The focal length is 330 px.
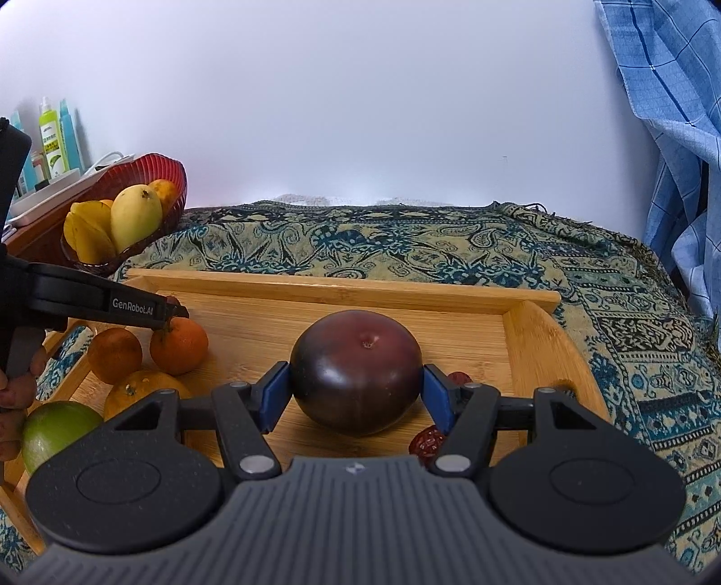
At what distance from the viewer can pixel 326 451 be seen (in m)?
0.152

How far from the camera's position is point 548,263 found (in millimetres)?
300

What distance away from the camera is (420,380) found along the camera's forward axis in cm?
13.4

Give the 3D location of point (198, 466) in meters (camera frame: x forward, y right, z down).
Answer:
(0.052, -0.030, 0.034)

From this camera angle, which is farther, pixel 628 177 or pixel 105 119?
pixel 105 119

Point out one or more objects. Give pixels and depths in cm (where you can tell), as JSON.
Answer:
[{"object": "brown-orange fruit", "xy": [139, 391]}, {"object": "blue checked cloth", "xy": [666, 134]}, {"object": "large dark purple round fruit", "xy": [355, 371], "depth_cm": 12.4}, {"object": "green apple", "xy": [56, 429]}]

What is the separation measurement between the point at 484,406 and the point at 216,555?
71 mm

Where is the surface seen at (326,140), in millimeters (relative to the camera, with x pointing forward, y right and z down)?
(504, -47, -235)

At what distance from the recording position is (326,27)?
39.8cm

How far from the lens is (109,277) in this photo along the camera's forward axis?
352 mm

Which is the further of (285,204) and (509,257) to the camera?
(285,204)

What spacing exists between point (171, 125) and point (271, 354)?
56.1 cm

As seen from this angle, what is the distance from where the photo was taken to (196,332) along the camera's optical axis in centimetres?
19.6

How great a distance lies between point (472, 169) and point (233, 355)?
447mm

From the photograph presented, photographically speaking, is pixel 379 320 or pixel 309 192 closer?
pixel 379 320

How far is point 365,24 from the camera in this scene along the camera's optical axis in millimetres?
389

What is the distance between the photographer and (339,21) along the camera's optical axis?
390 mm

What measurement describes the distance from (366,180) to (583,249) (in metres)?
0.346
